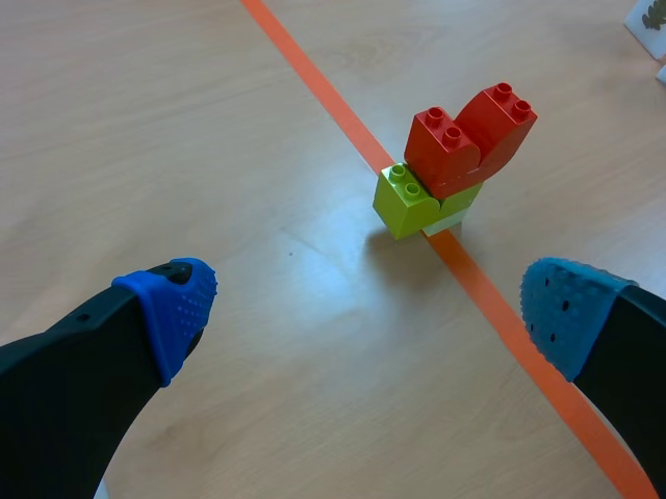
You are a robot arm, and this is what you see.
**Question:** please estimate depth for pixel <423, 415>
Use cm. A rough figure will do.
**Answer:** 24

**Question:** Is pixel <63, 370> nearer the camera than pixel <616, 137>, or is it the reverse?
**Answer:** pixel <63, 370>

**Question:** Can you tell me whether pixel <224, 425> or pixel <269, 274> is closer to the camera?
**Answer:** pixel <224, 425>

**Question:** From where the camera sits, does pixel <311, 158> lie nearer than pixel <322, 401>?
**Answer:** nope

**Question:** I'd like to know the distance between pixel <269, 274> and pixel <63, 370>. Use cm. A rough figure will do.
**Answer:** 20

